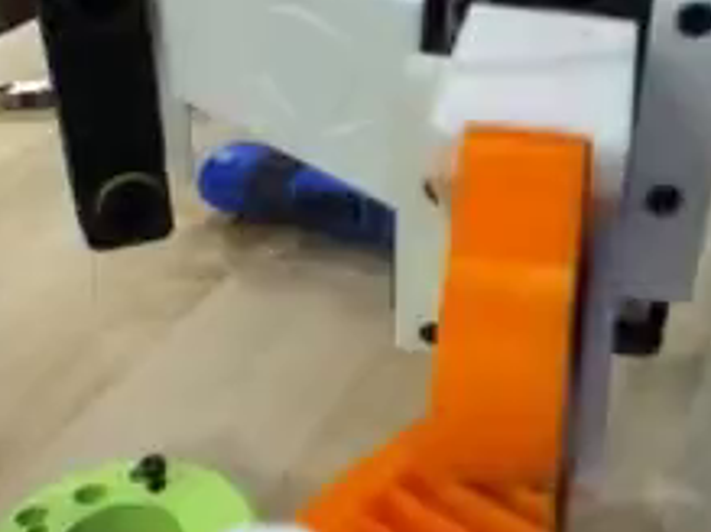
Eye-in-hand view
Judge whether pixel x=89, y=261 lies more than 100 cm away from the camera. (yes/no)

No

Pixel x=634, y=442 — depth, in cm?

Its depth is about 44.4 cm.

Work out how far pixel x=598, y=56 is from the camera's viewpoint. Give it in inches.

It's about 8.0 in away.

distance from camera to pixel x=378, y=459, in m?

I'd estimate 0.171 m.

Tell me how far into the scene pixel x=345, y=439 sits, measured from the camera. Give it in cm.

45.7 cm, roughly.

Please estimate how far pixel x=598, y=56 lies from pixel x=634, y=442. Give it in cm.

Somewhere around 27.0 cm.

